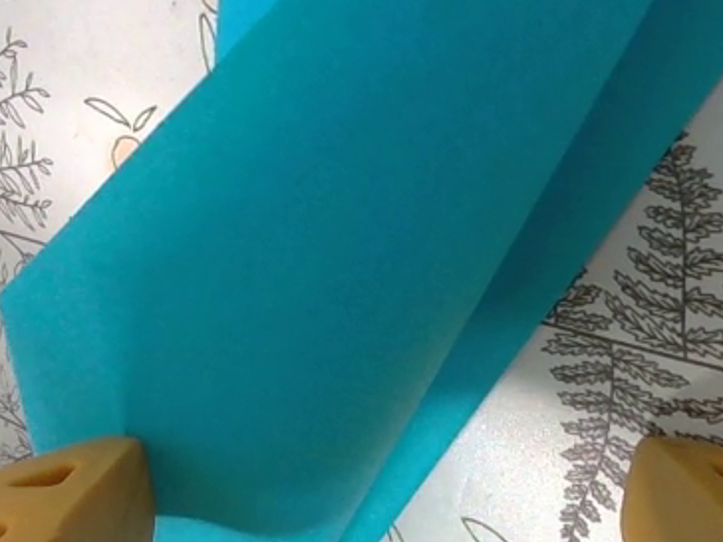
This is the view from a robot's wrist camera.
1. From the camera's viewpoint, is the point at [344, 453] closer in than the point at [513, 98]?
No
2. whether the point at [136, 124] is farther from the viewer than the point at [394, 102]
Yes
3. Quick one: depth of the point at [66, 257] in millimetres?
91 mm
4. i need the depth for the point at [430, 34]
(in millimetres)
76 mm
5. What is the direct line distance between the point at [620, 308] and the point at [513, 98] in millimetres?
29 mm
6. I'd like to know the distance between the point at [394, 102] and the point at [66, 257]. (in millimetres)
42 mm
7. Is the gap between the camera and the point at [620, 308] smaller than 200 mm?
Yes
